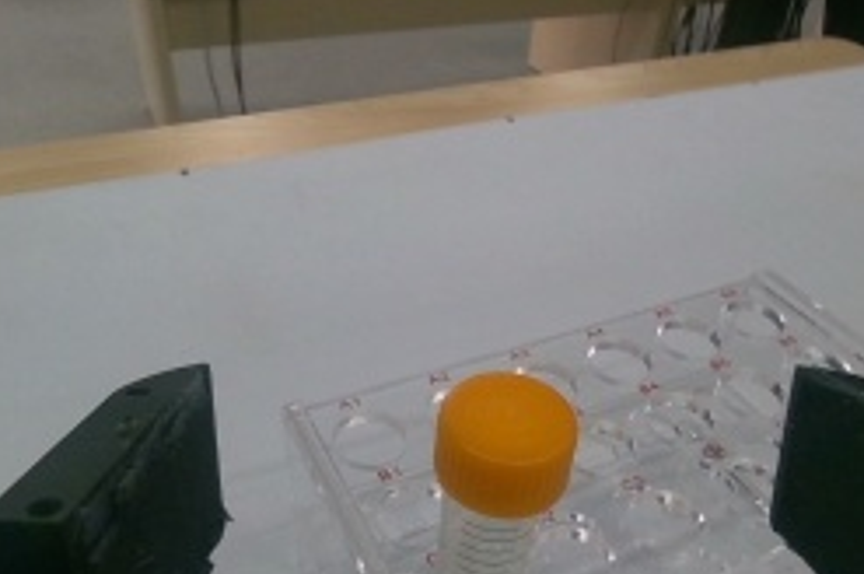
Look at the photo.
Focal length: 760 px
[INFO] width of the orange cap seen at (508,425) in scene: 1.9 centimetres.
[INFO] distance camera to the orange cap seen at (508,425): 11.0 centimetres.
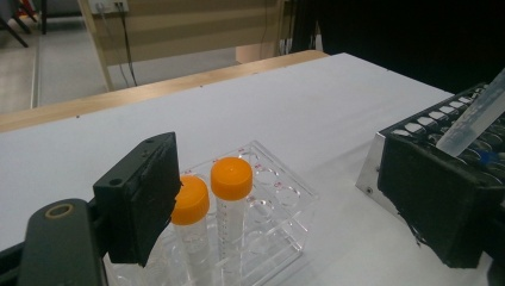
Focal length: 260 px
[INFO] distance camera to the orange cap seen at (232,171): 12.7 centimetres.
